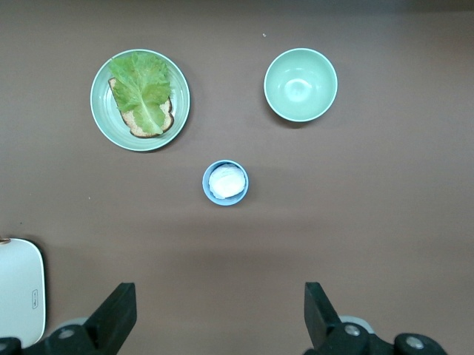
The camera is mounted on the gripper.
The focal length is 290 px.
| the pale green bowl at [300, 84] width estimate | 5.2 in |
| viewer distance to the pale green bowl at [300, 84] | 22.3 in |
